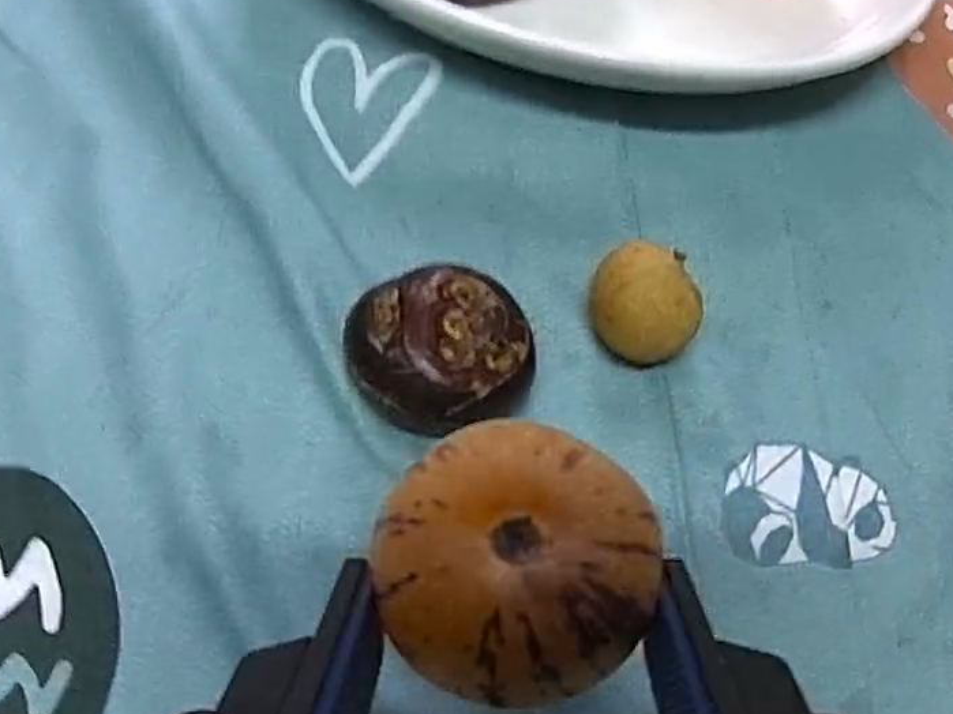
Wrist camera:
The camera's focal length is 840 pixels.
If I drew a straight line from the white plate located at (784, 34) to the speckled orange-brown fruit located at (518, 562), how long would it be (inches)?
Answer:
Around 8.8 in
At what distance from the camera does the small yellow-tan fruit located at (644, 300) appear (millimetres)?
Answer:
Around 193 mm
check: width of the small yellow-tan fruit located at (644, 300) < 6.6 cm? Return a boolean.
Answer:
True
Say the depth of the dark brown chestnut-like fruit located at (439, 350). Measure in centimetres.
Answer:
Around 18.5 cm
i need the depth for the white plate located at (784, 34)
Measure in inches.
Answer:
Around 10.1 in
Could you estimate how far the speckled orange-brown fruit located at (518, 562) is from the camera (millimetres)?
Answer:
Around 105 mm
